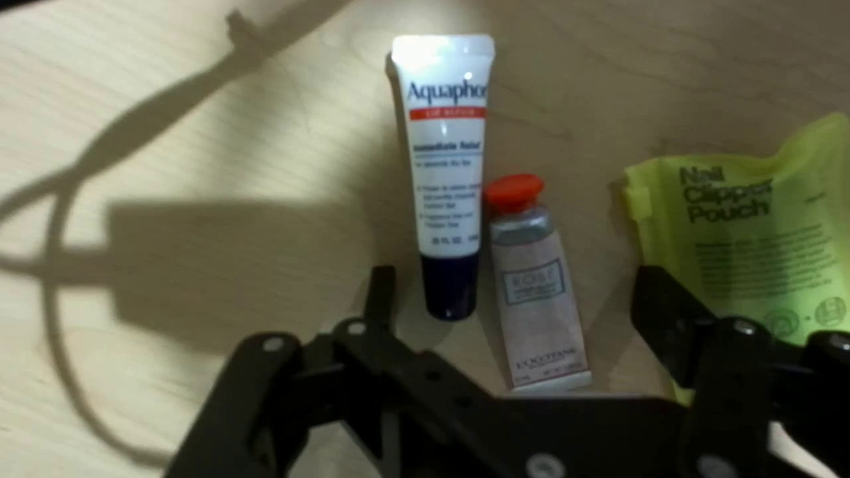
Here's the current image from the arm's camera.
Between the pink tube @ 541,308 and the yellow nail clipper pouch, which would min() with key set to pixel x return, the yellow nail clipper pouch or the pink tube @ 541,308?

The pink tube

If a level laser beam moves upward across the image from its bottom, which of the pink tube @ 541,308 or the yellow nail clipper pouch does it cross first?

The pink tube

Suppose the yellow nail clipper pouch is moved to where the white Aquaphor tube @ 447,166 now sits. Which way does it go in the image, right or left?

Left

